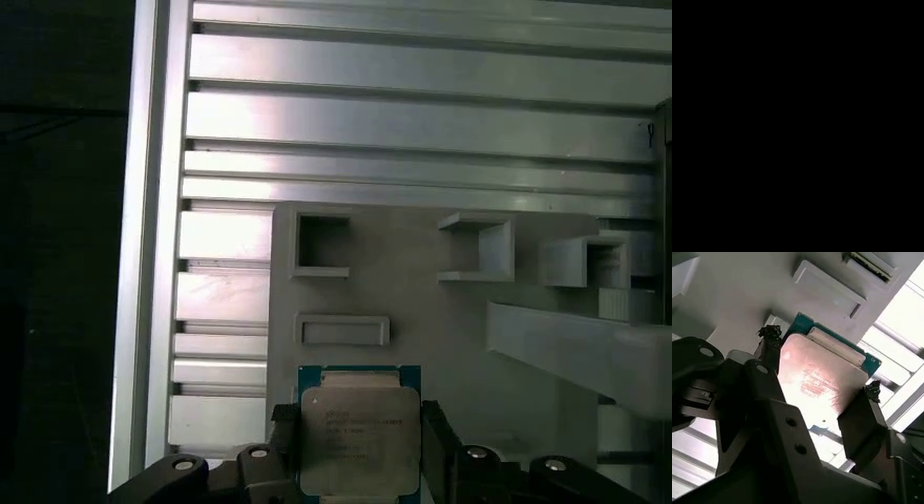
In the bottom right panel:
Q1. quick check: pixel column 819, row 307 or the cpu at column 818, row 384 closer to cam?
A1. cpu at column 818, row 384

Q2. Tell me how far it is between pixel column 846, row 270 and the cpu at column 818, row 384. Report lengths in cm. Digits only.
A2. 12.6

Q3. Check whether the distance from the camera to pixel column 867, row 259 exceeds 30 cm. Answer yes or no.
A3. No

Q4. Give an estimate of the distance between pixel column 801, row 371 and pixel column 866, row 390. Report lengths in cm. Digits only.
A4. 3.2

Q5. what depth is pixel column 866, row 390 at
Report lengths in cm. Digits only.
A5. 14.4

Q6. Compute the norm of the vector from pixel column 798, row 403 to pixel column 819, row 307. Report lengths in cm. Digits only.
A6. 12.1

